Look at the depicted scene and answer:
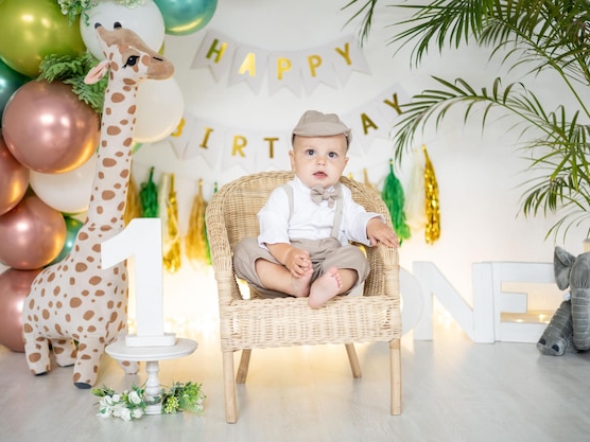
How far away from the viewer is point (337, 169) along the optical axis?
2.38m

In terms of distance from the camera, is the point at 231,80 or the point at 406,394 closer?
the point at 406,394

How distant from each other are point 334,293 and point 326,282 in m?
0.04

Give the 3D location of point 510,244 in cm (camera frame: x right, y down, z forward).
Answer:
(109, 12, 377)

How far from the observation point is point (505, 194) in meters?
3.76

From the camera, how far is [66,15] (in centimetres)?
273

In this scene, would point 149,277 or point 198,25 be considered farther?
point 198,25

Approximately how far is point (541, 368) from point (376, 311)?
2.94 ft

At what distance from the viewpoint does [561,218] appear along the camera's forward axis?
3742mm

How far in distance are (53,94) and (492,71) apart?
7.06ft

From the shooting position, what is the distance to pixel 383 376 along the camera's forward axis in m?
2.62

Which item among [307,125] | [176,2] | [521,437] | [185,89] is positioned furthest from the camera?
[185,89]

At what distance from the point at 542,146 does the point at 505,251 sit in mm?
555

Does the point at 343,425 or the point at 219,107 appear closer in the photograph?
the point at 343,425

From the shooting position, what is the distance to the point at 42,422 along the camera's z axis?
7.09ft

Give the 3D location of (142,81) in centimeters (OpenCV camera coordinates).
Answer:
(-53, -49, 262)

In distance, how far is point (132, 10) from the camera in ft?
8.70

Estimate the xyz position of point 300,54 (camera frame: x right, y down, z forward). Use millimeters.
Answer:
(29, -815, 3652)

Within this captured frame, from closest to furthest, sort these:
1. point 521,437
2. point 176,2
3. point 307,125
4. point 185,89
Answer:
1. point 521,437
2. point 307,125
3. point 176,2
4. point 185,89

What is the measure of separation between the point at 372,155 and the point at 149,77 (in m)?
1.49

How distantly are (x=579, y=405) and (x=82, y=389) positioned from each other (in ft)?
5.22

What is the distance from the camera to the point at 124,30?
2.51m

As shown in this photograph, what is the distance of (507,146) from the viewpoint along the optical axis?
3743 millimetres
